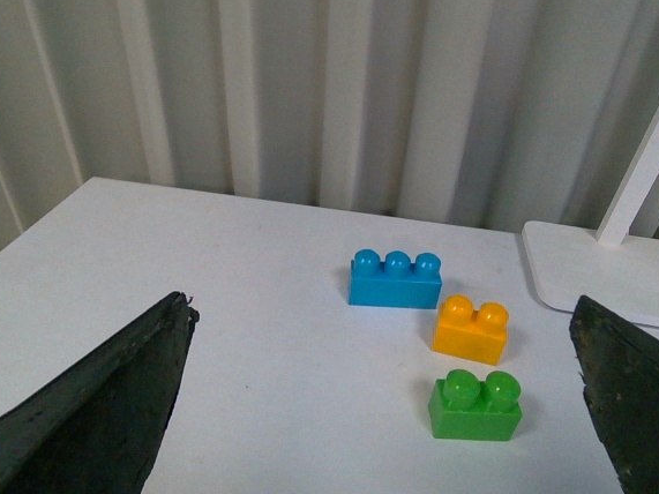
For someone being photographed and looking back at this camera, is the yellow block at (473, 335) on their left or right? left
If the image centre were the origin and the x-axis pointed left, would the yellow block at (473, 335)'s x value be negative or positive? negative
